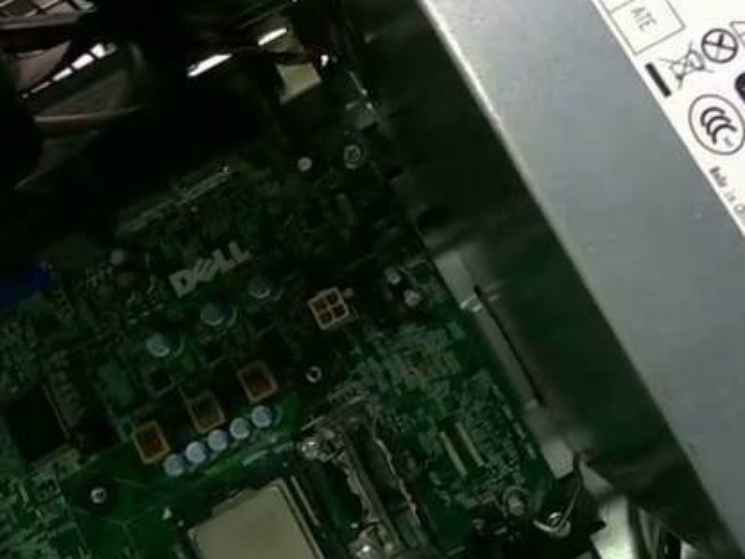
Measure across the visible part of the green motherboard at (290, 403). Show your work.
Physical size ~ 15.9 cm
Edge pixels: (0, 553), (463, 314)
Size in the image = sqrt((463 - 0)**2 + (553 - 314)**2) = 521 px
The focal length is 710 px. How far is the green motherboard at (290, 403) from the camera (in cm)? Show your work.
Depth = focal length * physical size / size in the image = 710 * 15.9 / 521 = 21.7 cm
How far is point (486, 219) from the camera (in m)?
0.138
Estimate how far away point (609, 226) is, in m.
0.084
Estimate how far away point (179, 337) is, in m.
0.223
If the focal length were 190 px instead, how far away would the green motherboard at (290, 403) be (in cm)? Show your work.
Depth = focal length * physical size / size in the image = 190 * 15.9 / 521 = 5.8 cm
